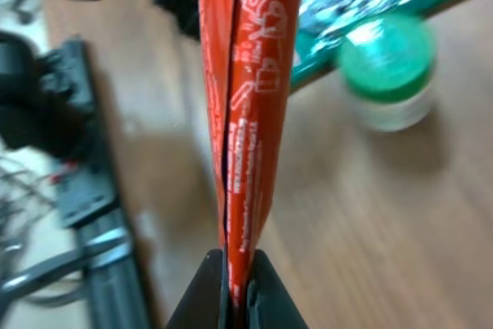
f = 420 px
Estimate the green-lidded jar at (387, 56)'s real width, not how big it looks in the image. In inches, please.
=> 2.4 inches.
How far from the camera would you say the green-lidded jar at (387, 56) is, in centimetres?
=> 29.4 centimetres.
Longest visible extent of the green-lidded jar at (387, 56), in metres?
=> 0.095 metres.
